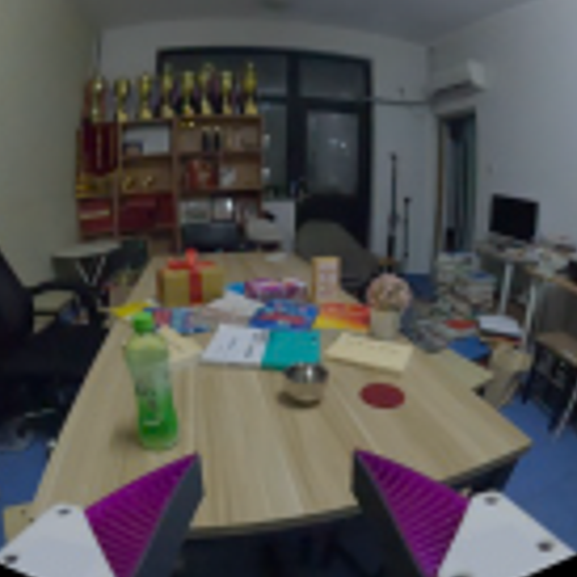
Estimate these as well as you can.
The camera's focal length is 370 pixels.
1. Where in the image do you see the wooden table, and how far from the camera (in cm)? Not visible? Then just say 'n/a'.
(271,448), 54 centimetres
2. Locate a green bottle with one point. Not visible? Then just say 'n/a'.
(153,376)
